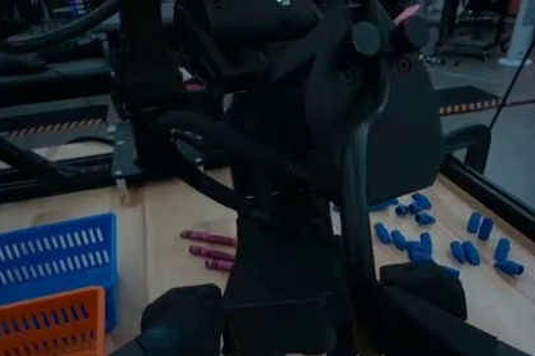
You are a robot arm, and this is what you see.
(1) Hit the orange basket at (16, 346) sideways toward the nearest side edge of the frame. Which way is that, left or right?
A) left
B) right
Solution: A) left
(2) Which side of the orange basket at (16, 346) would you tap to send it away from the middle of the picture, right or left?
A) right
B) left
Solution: A) right
